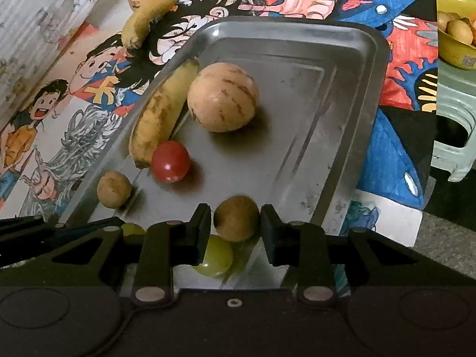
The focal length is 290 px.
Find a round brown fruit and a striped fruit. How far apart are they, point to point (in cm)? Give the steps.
Round brown fruit: at (113, 185), depth ≈ 20.4 cm
Striped fruit: at (224, 95), depth ≈ 19.2 cm
Gap across the image ≈ 10.7 cm
Depth gap = 20.4 - 19.2 = 1.2 cm
Total distance = √(gap across the image² + depth gap²) = √(10.7² + 1.2²) = 10.8 cm
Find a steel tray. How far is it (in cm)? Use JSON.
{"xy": [298, 157], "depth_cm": 19.3}
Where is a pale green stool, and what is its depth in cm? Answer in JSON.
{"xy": [468, 95], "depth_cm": 46.1}
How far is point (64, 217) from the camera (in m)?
0.214
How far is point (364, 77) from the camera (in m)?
0.206
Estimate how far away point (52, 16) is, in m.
0.347
